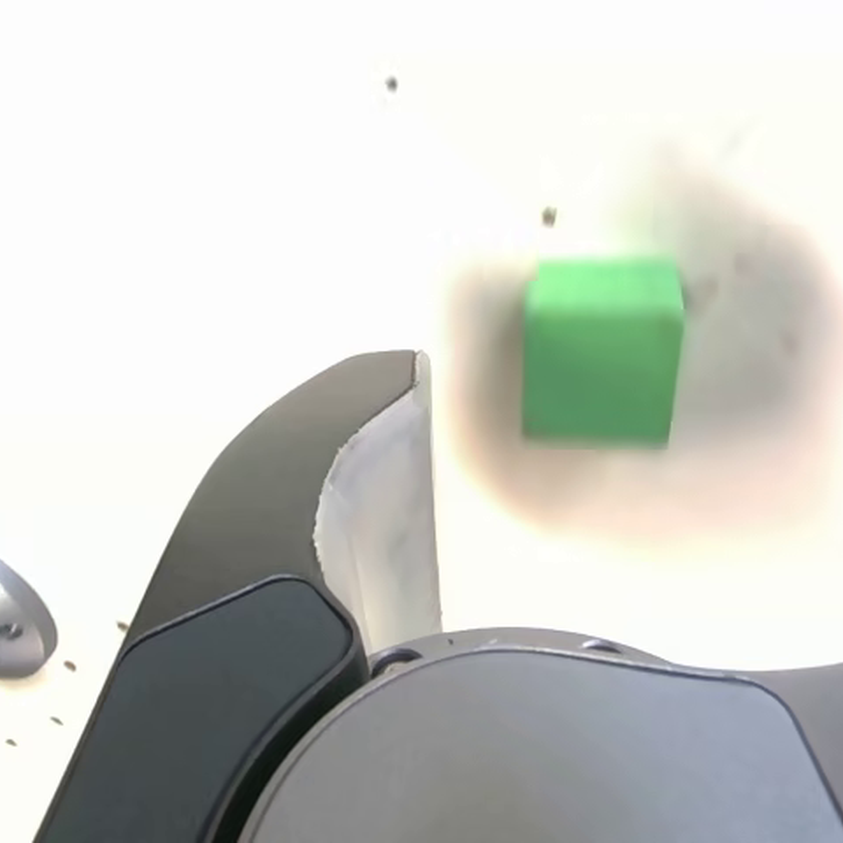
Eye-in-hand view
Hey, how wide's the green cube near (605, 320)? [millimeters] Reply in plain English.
Width-wise, the green cube near (605, 320) comes in at 39 millimeters.

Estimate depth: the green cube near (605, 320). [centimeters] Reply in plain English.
The z-distance from the camera to the green cube near (605, 320) is 17.1 centimeters.

